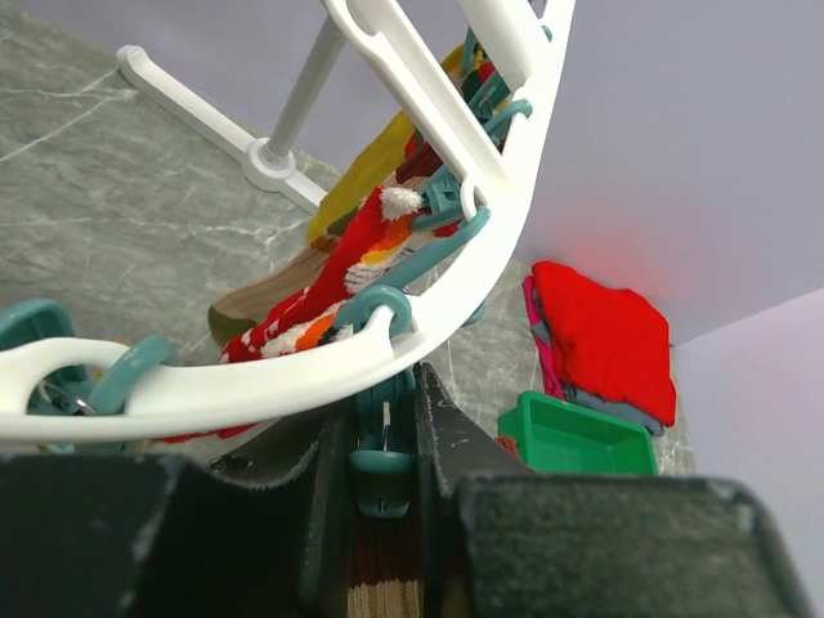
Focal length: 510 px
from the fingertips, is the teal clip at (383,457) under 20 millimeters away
no
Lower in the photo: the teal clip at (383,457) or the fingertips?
the teal clip at (383,457)
